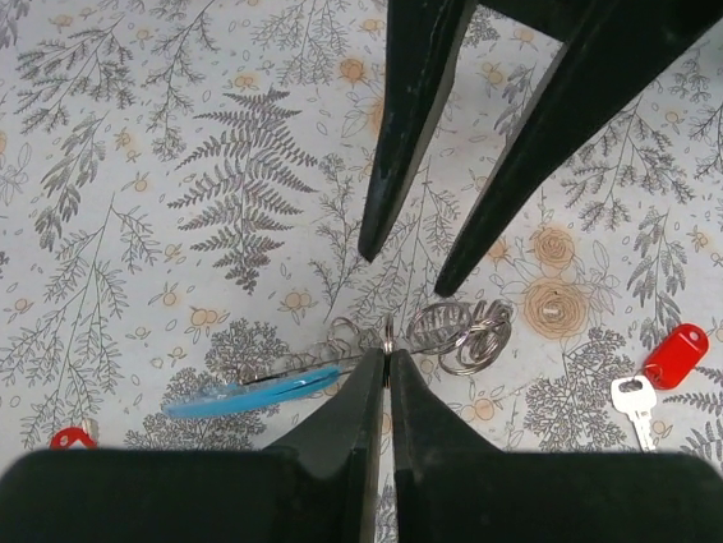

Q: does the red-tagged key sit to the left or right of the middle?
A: right
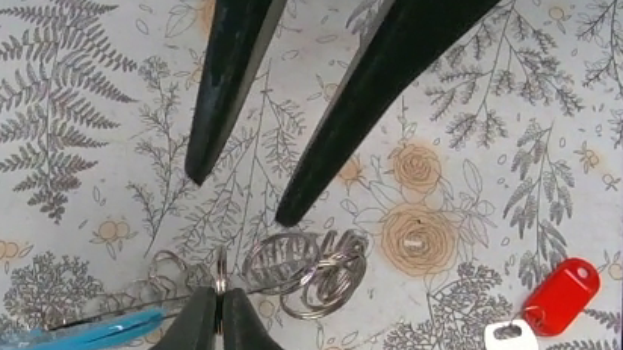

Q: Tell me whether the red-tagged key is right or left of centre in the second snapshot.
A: right
